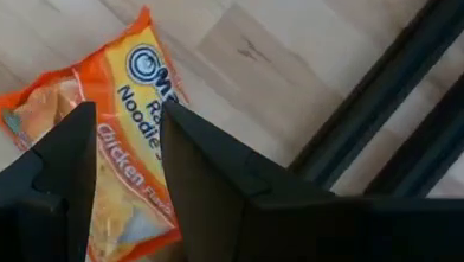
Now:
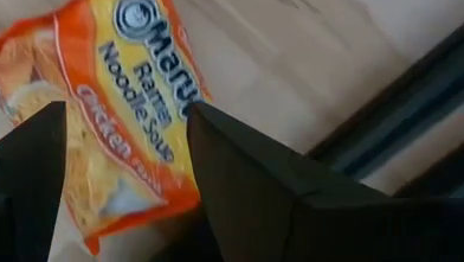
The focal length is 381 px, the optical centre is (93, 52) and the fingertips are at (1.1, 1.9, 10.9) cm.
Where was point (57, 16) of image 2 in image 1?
[76, 69]
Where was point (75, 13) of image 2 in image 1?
[93, 65]
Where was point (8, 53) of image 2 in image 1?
[36, 101]
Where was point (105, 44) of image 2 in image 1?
[122, 87]
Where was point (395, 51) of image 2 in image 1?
[330, 89]
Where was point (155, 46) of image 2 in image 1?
[161, 87]
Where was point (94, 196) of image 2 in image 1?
[112, 225]
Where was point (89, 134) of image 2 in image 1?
[107, 168]
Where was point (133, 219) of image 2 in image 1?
[146, 247]
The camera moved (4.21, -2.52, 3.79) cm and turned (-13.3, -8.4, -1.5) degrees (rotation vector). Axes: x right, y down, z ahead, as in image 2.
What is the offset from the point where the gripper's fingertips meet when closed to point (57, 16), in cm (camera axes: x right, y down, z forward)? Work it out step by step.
In image 1: (76, 69)
Lens distortion: small
Without the rotation = (76, 69) rotated by (13.3, 8.4, 1.5) degrees = (133, -20)
Disparity in x = 133 - 57 = 76 px
Pixels from centre = 133 - 93 = 40 px
Depth = (focal length * move right - pixels from centre * move ahead) / disparity = (381 * 4.21 - 40 * 3.79) / 76 = (1604.01 - 151.6) / 76 = 1452.41 / 76 = 19.1 cm
Right of the camera = (x - centre x) * depth / focal length = (57 - 93) * 19.1 / 381 = -1.8 cm
Down from the camera = (y - centre y) * depth / focal length = (16 - 52) * 19.1 / 381 = -1.8 cm
Offset = (right, down, depth) - fingertips = (-1.8, -1.8, 19.1) - (1.1, 1.9, 10.9) = (-2.9, -3.7, 8.2) cm
Between the fingers? no
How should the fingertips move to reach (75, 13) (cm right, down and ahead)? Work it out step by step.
In image 1: (93, 65)
Lens distortion: small
Without the rotation = (93, 65) rotated by (13.3, 8.4, 1.5) degrees = (151, -24)
Disparity in x = 151 - 75 = 76 px
Pixels from centre = 151 - 93 = 58 px
Depth = (focal length * move right - pixels from centre * move ahead) / disparity = (381 * 4.21 - 58 * 3.79) / 76 = (1604.01 - 219.82) / 76 = 1384.19 / 76 = 18.2 cm
Right of the camera = (x - centre x) * depth / focal length = (75 - 93) * 18.2 / 381 = -0.9 cm
Down from the camera = (y - centre y) * depth / focal length = (13 - 52) * 18.2 / 381 = -1.9 cm
Offset = (right, down, depth) - fingertips = (-0.9, -1.9, 18.2) - (1.1, 1.9, 10.9) = (-2.0, -3.8, 7.3) cm
Between the fingers? no
